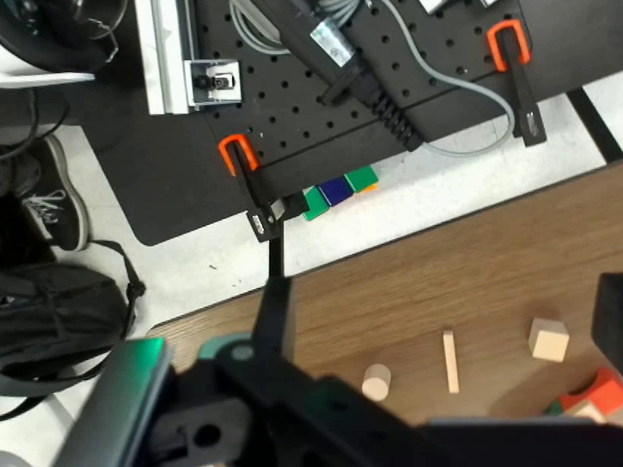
checking depth order, the surface at x=467, y=185 or the surface at x=196, y=139 nearer the camera? That's the surface at x=196, y=139.
Can you tell me which is farther away, the surface at x=542, y=208 or the surface at x=404, y=194? It's the surface at x=404, y=194.
Estimate depth: the black bench @ x=292, y=110. I'd estimate 53.7 cm.
Which object lies further away from the lens, the surface at x=127, y=310 or the surface at x=435, y=180? I'd go with the surface at x=127, y=310.
Camera distance of the surface at x=601, y=385? Depth: 53.8 cm.
